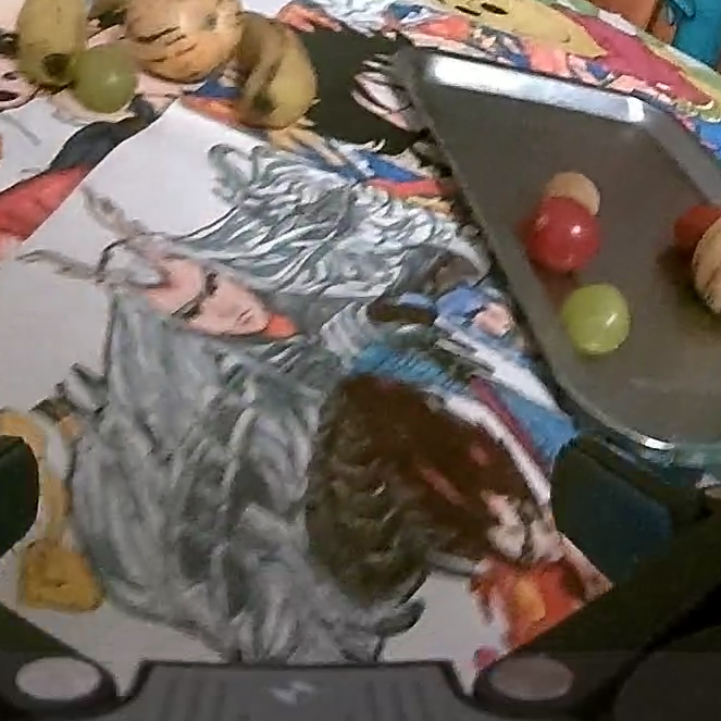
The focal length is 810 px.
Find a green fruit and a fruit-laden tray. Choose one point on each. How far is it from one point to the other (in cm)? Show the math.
Green fruit: at (598, 318), depth ≈ 26.8 cm
Fruit-laden tray: at (682, 381), depth ≈ 27.8 cm
Difference across the image ≈ 4.8 cm
Depth difference = 27.8 − 26.8 = 1.0 cm
Total distance = √(difference across the image² + depth difference²) = √(4.8² + 1.0²) = 4.9 cm
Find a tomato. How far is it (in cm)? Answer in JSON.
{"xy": [561, 238], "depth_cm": 30.5}
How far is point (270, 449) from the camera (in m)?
0.196
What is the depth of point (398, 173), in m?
0.346
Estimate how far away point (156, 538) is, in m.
0.161
